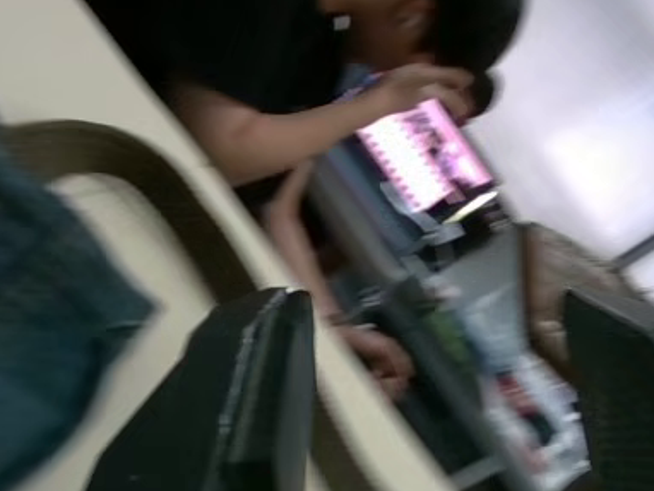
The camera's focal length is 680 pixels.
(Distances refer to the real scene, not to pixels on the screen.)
What's the as-the-crow-flies distance from the point at (48, 435) to the point at (617, 353)? Roughly is fine.
Answer: Roughly 17 centimetres
is the point at (26, 211) nearer to camera compared to the point at (48, 435)
Answer: No
Distance from camera to the point at (77, 266): does it exceed 20 centimetres?
Answer: Yes
Along the viewing direction, how far away is the point at (269, 433)? Roughly is fine.
Answer: Roughly 6 centimetres
What is the distance between the camera and the point at (64, 454)? Roughly is fine.
Answer: Roughly 21 centimetres
